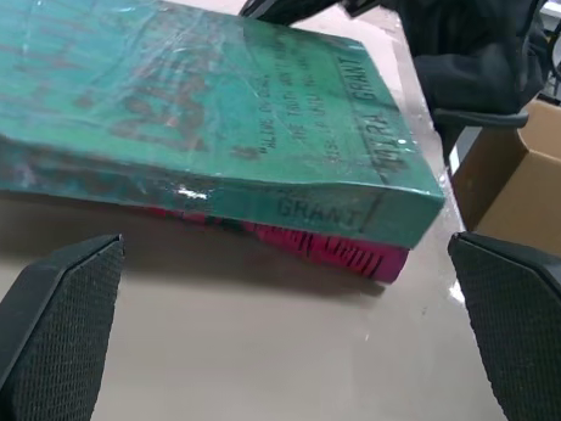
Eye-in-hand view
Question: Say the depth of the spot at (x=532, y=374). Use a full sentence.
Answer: From the viewpoint of this photo, the spot at (x=532, y=374) is 7.6 centimeters away.

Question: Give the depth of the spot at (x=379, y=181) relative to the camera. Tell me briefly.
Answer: The depth at the spot at (x=379, y=181) is 20.1 centimeters.

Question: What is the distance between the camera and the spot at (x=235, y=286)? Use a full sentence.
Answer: From where the picture was taken, the spot at (x=235, y=286) is about 21.1 centimeters away.

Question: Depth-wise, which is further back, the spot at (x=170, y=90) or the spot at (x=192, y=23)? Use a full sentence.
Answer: Of the spot at (x=170, y=90) and the spot at (x=192, y=23), the one sitting further away is the spot at (x=192, y=23).

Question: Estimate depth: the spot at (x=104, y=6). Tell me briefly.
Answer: The spot at (x=104, y=6) sits 27.4 centimeters from the camera.

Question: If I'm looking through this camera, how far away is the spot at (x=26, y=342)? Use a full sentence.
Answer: The distance from the camera to the spot at (x=26, y=342) is 5.9 centimeters.

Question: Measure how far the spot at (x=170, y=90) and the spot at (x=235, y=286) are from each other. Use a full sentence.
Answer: Taking depth into account, the spot at (x=170, y=90) and the spot at (x=235, y=286) are 9.5 centimeters apart.

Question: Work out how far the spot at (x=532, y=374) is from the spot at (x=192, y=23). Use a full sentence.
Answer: From the spot at (x=532, y=374) to the spot at (x=192, y=23) it is 27.1 centimeters.

